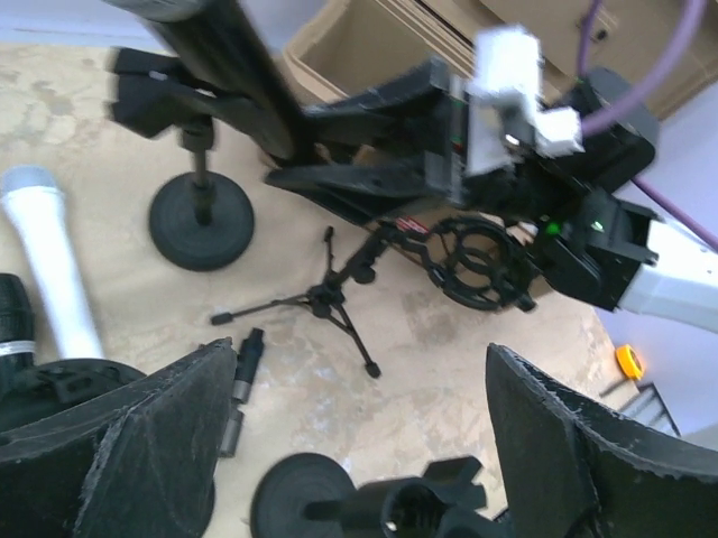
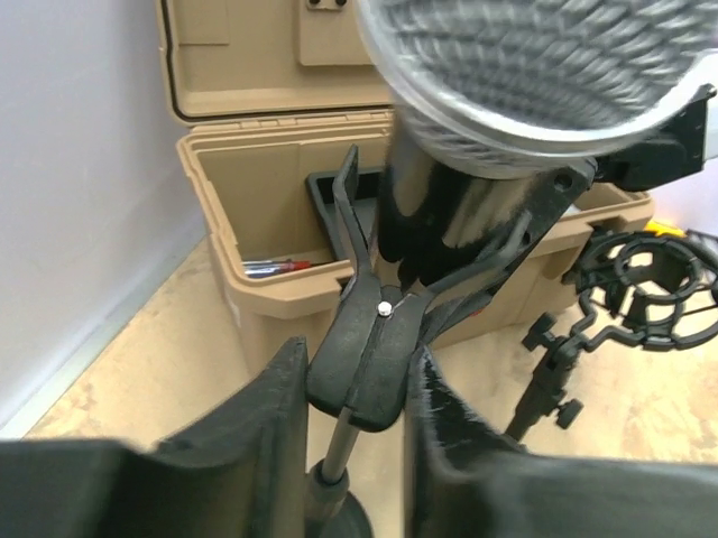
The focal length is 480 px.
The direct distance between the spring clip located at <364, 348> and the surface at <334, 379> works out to 0.5 inches.
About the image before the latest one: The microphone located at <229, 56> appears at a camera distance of 7.8 inches.
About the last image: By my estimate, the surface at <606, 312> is 13.0 inches from the camera.
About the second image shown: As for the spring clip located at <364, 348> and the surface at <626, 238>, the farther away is the surface at <626, 238>.
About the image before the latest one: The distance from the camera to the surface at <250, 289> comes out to 21.7 inches.
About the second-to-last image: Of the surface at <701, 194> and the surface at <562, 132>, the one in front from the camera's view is the surface at <562, 132>.
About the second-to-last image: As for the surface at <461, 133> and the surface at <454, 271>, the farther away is the surface at <454, 271>.
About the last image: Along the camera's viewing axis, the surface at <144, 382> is 18.2 inches out.
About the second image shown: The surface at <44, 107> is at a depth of 15.1 inches.
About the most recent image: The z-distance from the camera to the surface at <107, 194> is 18.8 inches.
